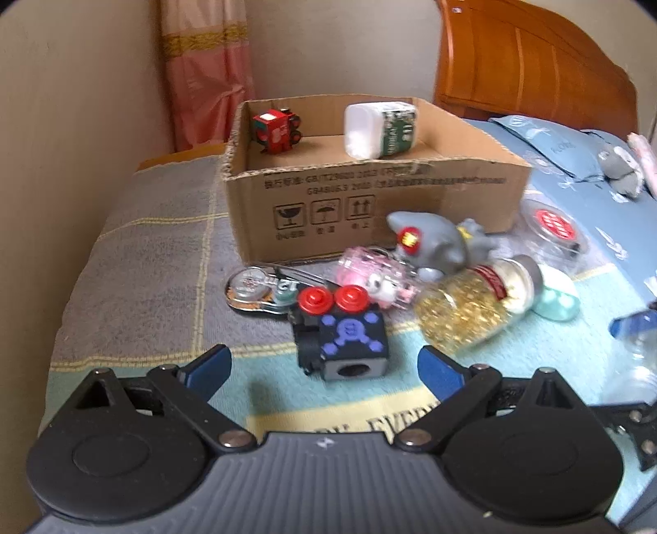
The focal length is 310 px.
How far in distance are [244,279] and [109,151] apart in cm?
39.5

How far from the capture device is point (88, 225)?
1.034ft

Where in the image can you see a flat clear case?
(255, 288)

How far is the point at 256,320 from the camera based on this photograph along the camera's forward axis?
0.19 meters

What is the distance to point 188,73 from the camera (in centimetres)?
58.1

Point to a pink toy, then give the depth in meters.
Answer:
(370,275), 0.188 meters

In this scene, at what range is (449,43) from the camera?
76.6 centimetres

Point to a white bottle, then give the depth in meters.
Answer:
[380,130], 0.302 meters

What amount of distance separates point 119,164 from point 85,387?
49.4 cm

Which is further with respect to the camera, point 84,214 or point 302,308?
point 84,214

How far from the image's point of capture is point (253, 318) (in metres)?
0.20

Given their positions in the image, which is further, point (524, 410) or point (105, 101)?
point (105, 101)

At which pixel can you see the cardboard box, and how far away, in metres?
(370,206), 0.205 metres

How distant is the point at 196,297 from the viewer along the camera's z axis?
20.5 cm

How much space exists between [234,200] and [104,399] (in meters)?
0.14

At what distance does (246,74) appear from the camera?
682mm

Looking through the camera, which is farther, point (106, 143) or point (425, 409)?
point (106, 143)

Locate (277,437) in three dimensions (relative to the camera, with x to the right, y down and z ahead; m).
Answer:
(-0.010, 0.035, 0.060)

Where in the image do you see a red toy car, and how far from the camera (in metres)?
(275, 132), 0.311 metres

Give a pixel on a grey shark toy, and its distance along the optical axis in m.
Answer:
(431, 247), 0.172 m

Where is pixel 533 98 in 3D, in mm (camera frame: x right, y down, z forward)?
(877, -748, 904)

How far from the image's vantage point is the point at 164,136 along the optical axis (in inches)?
25.79

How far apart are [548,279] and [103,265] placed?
0.37 m
